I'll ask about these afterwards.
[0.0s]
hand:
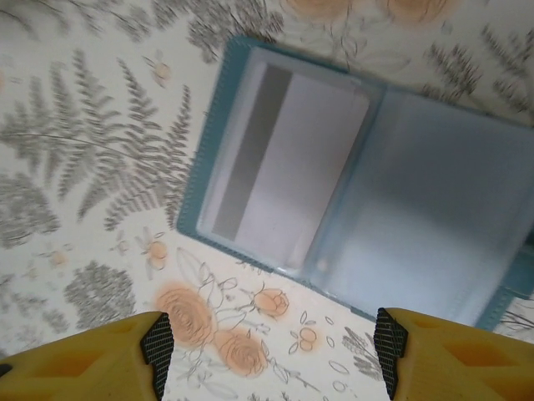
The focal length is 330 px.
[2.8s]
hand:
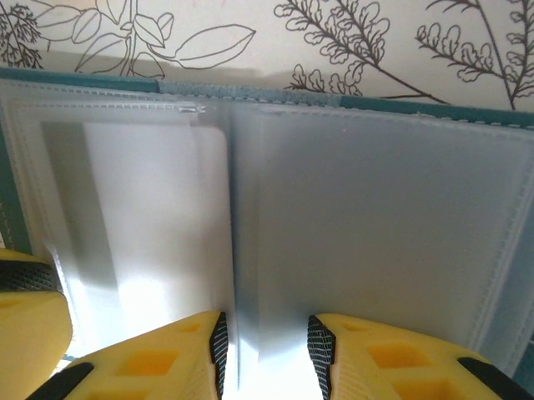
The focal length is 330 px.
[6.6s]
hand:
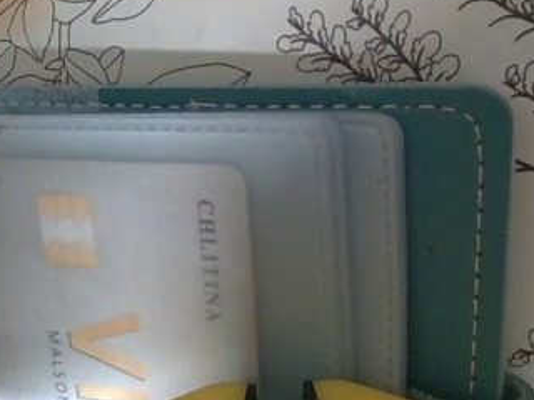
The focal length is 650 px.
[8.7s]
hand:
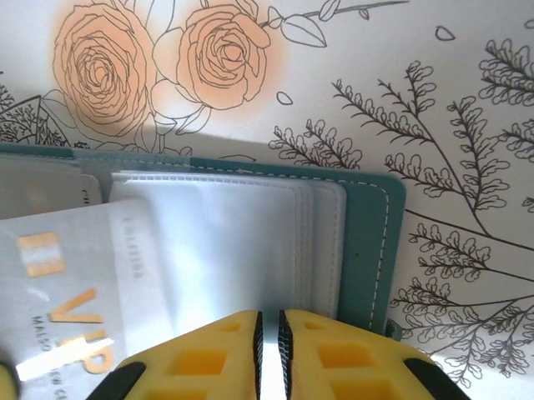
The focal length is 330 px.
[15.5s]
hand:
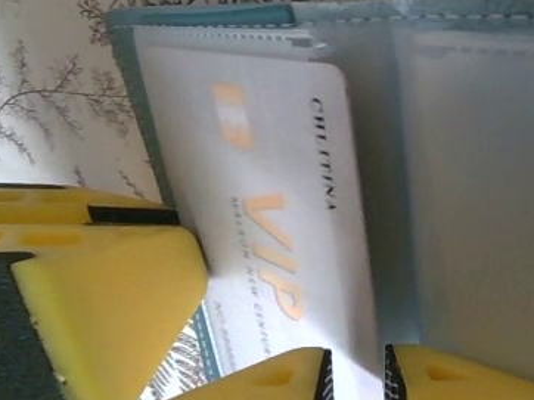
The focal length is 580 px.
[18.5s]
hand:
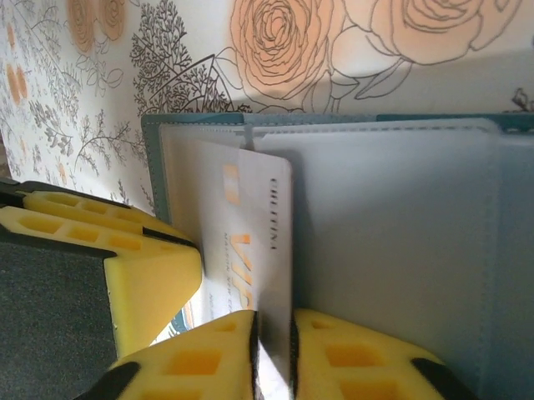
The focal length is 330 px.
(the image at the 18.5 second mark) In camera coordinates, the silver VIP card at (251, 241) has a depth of 9 centimetres.
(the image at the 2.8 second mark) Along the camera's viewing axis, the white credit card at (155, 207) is 8 centimetres out.
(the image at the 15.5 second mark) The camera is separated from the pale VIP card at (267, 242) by 11 centimetres.
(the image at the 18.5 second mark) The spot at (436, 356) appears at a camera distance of 7 centimetres.
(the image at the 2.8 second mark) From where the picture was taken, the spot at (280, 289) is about 9 centimetres away.
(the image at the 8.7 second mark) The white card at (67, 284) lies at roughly 9 centimetres from the camera.
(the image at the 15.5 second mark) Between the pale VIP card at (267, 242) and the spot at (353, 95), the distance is 4 centimetres.
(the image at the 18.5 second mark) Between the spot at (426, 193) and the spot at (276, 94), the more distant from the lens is the spot at (276, 94).
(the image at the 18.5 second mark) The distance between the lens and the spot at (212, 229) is 11 centimetres.
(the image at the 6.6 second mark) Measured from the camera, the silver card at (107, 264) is 9 centimetres away.
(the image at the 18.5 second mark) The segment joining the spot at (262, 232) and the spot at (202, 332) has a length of 3 centimetres.
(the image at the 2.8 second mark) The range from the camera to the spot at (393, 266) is 8 centimetres.
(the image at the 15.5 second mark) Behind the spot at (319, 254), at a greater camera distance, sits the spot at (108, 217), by 4 centimetres.
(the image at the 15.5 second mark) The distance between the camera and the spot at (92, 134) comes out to 17 centimetres.
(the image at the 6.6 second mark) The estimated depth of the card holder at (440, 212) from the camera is 8 centimetres.
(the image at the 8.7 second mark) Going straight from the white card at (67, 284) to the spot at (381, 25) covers 10 centimetres.
